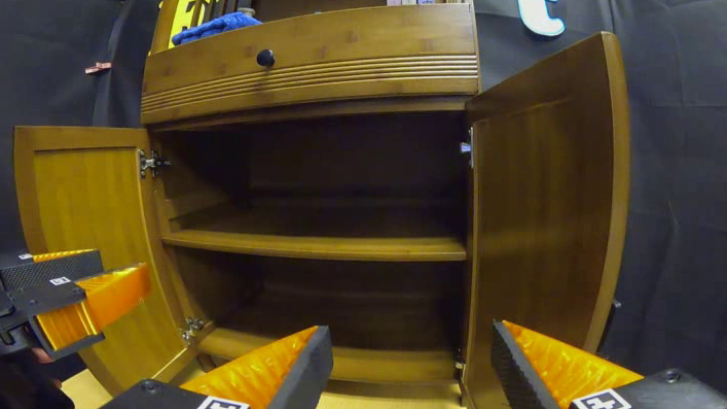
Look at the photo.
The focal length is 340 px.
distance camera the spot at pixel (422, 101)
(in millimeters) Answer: 408
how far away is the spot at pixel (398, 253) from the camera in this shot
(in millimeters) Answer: 474
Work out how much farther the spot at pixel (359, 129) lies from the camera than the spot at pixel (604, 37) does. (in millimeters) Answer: 720
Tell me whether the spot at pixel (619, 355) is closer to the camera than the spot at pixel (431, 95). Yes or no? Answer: No
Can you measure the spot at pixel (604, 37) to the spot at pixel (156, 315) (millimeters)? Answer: 715
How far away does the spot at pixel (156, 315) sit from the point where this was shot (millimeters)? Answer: 495
